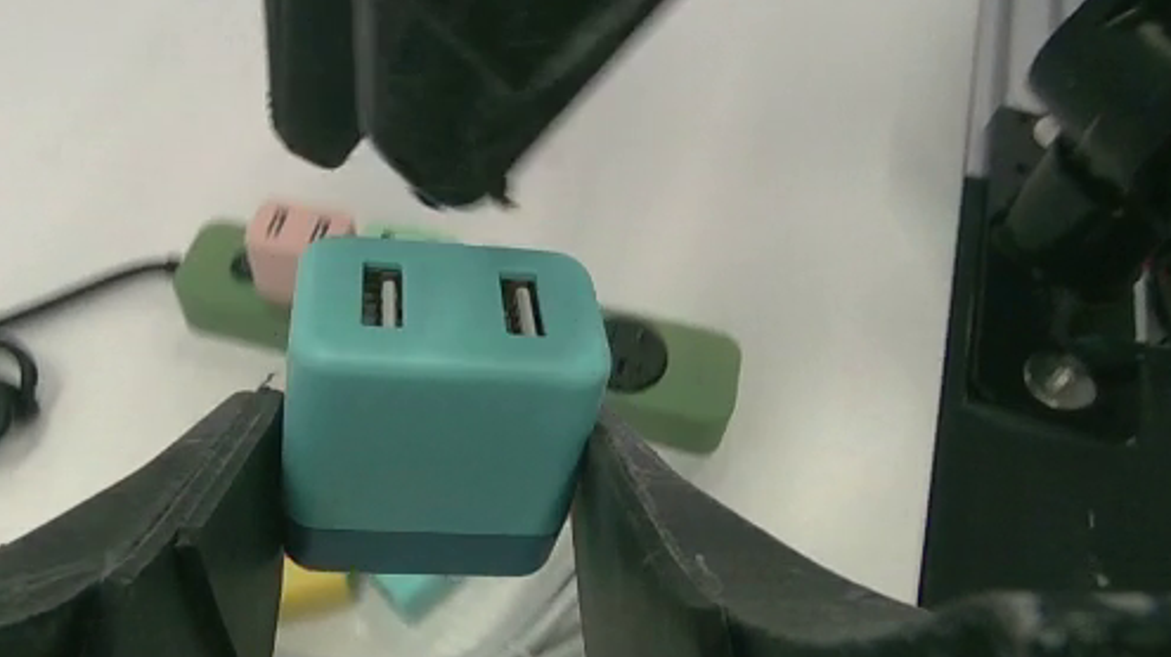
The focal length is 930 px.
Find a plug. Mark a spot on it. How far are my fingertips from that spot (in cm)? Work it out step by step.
Where the fingertips would meet: pixel (445, 409), depth ≈ 15.0 cm
Plug: pixel (441, 407), depth ≈ 11.1 cm
Ahead = object depth − fingertip depth = 11.1 − 15.0 = -3.9 cm
Right of the fingertips ≈ 0.1 cm
Down from the fingertips ≈ -0.4 cm
Distance = √(ahead² + right² + down²) = √((-3.9)² + 0.1² + (-0.4)²) = 3.9 cm
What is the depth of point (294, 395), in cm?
11.2
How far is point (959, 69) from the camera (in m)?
0.540
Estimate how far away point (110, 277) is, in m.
0.432
